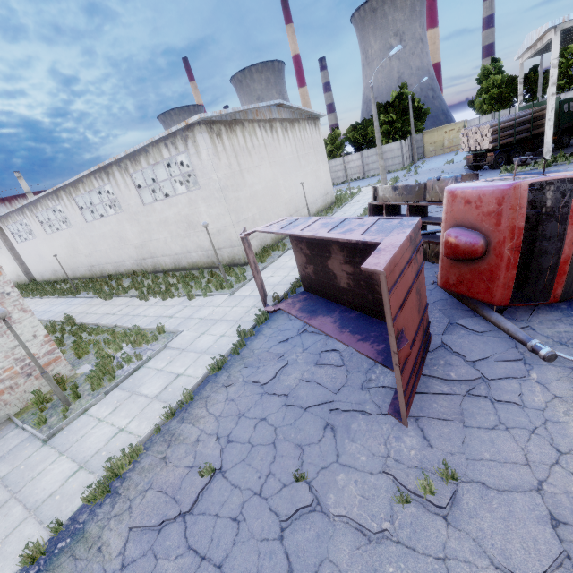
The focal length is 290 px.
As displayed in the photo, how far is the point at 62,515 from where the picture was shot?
5.47 metres

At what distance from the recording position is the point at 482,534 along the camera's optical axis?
363 centimetres

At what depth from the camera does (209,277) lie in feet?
56.2

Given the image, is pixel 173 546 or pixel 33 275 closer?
pixel 173 546

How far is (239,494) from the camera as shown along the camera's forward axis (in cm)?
492

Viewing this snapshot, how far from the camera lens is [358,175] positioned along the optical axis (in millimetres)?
43500

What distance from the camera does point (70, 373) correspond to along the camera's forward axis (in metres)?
10.6

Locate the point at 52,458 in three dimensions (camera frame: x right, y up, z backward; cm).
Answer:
(-566, -416, -692)

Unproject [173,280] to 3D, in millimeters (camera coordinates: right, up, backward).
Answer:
(-7505, 386, -18984)

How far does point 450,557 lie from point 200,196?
17.1m

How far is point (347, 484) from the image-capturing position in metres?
4.57

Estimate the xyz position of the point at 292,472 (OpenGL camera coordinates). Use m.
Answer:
(0.10, -3.07, -4.73)

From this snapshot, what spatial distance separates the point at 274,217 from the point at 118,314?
1140 centimetres

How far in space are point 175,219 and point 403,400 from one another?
17.5 metres

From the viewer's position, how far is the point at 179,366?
9.15 m

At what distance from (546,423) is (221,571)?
5.45 m

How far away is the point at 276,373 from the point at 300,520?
130 inches

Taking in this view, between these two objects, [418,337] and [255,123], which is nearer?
[418,337]

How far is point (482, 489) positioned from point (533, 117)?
2879 centimetres

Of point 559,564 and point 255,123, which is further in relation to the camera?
point 255,123

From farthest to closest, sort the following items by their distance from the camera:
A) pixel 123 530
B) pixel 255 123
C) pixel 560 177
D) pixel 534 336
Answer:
pixel 255 123
pixel 534 336
pixel 560 177
pixel 123 530

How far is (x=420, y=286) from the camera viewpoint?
606cm

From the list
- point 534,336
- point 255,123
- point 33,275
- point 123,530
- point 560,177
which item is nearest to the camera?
point 123,530
